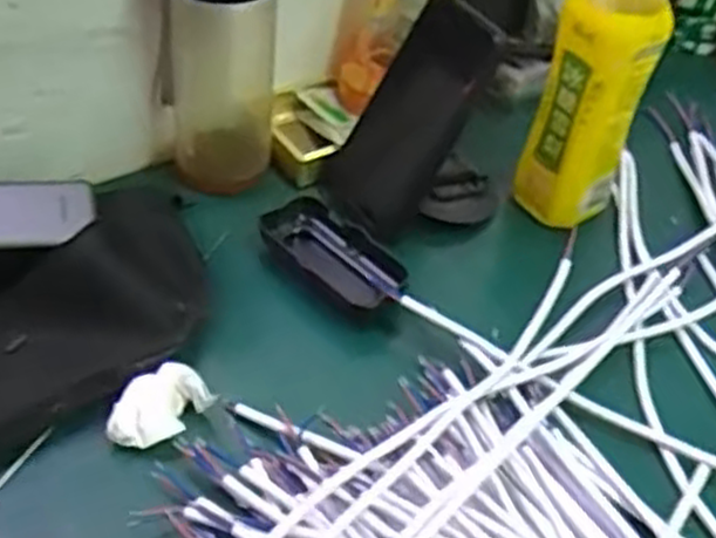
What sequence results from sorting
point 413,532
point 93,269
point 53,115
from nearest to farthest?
point 413,532 < point 93,269 < point 53,115

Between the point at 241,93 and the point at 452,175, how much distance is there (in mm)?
173

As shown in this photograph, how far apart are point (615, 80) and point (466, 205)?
0.157m

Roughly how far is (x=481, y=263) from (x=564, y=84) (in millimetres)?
158

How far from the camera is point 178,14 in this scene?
57.8 cm

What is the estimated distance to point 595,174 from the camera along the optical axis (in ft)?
2.133

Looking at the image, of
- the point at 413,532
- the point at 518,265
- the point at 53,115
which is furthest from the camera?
the point at 518,265

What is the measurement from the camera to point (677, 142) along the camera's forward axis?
30.21 inches

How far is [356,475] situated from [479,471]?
0.212 feet

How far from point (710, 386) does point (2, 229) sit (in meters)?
0.457

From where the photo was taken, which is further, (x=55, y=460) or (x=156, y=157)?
(x=156, y=157)

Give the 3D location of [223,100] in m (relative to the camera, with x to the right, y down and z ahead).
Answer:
(-0.104, -0.130, 0.680)

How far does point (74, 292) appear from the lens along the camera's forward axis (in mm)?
554

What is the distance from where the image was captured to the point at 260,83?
67.0 cm

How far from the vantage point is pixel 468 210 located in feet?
2.276

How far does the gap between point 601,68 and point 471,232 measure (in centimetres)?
16.2

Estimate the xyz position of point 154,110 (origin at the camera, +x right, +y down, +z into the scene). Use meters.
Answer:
(-0.154, -0.120, 0.664)

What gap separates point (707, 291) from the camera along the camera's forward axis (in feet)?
2.032

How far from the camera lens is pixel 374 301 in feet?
1.917

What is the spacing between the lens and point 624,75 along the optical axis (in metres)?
0.581

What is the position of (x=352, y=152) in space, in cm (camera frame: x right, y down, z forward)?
(-0.5, -8.9, 68.0)

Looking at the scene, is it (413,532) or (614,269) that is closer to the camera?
(413,532)

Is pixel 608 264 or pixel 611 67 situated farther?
pixel 608 264
